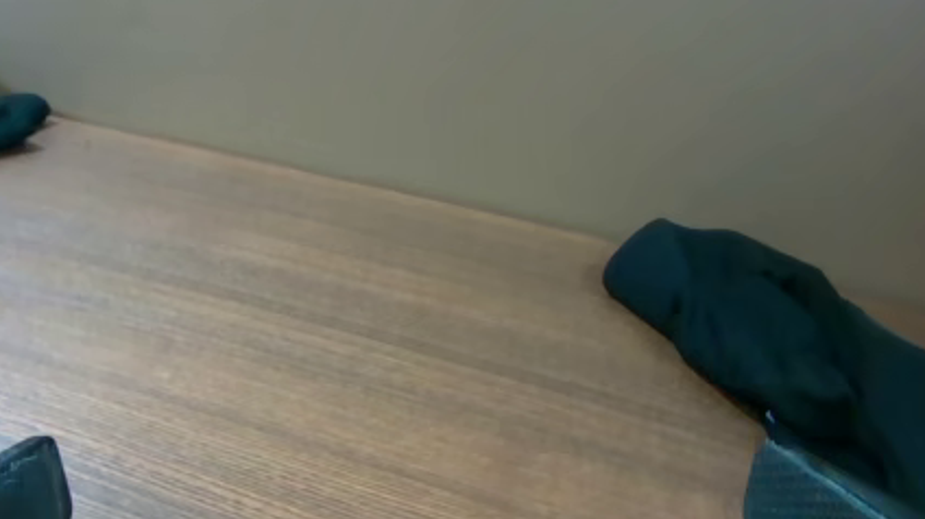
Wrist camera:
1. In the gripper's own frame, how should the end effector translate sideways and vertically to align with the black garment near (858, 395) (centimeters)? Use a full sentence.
The sideways and vertical offset from the gripper's axis to the black garment near (858, 395) is 22.3 centimeters to the right and 16.3 centimeters down.
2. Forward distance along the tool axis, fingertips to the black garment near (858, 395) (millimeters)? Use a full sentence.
In the pointing direction, the distance still to close between the jaws and the black garment near (858, 395) is 221 millimeters.
